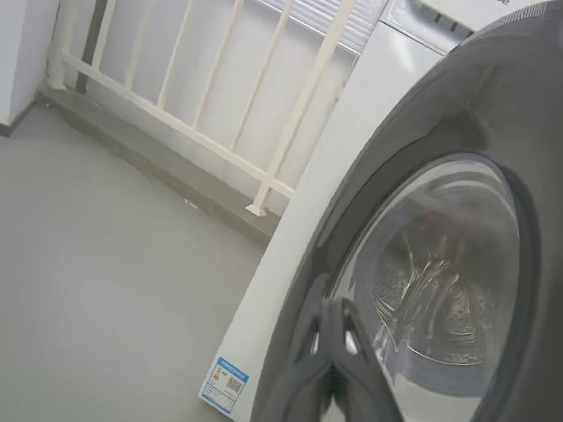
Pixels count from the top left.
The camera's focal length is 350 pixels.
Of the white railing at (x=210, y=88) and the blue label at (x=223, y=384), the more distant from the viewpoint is the white railing.
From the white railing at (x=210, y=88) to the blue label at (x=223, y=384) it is 1.10 metres.
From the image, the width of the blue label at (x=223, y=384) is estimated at 0.06 metres.
